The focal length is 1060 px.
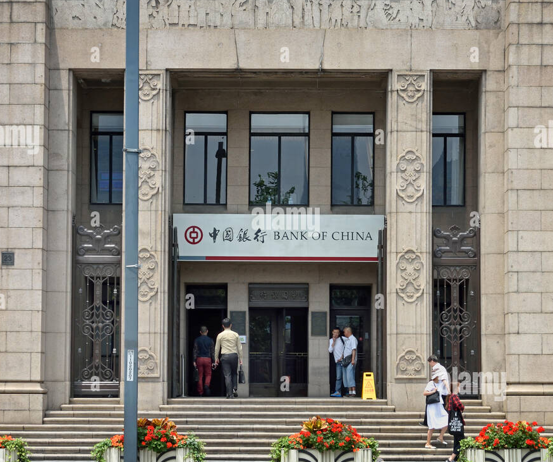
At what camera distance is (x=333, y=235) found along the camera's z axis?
82.8 feet

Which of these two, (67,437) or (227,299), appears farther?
(227,299)

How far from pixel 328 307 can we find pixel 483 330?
15.5 feet

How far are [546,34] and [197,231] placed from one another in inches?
359

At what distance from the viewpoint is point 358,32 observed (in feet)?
74.6

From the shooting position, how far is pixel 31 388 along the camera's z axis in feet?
71.5

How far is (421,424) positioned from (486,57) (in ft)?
25.9

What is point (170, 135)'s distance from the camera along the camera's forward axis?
76.9 ft

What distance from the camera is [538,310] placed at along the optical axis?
71.6ft

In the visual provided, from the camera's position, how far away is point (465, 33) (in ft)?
74.7

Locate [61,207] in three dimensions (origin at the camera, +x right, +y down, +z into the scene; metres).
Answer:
(-4.58, -0.49, 22.68)

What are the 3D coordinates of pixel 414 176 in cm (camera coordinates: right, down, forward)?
(294, -115, 2262)

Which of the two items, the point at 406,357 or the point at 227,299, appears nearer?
the point at 406,357

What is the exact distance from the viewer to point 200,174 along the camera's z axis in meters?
26.2

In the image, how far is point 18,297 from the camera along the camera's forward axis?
72.2ft

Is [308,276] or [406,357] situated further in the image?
[308,276]

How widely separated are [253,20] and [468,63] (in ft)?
15.4

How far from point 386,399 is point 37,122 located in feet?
30.9

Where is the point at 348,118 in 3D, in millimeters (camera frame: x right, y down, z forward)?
(1772, -2756, 26146)

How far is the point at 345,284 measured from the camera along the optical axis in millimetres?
26264

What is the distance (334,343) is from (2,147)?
878 centimetres
